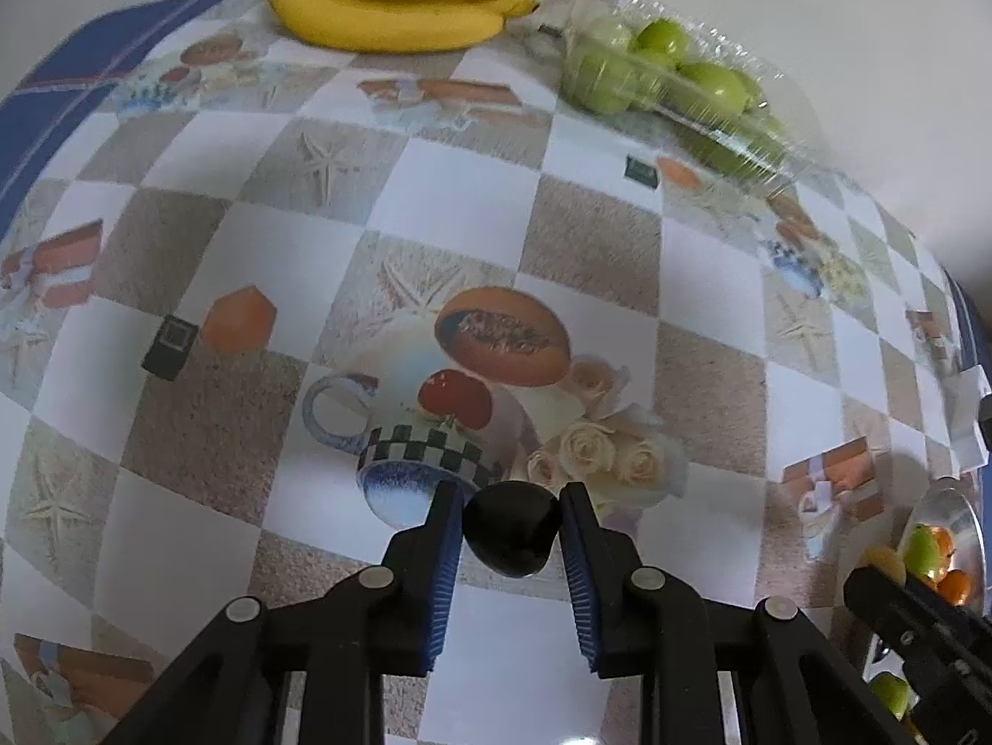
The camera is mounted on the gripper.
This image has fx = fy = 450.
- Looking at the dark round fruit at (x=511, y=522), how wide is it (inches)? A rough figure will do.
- Approximately 1 inch.
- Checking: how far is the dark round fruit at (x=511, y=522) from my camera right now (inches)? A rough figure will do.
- Approximately 4 inches.
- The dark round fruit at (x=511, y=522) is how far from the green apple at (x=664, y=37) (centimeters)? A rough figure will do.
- Approximately 33 centimeters.
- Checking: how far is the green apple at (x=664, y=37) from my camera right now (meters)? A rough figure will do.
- Approximately 0.24 meters.
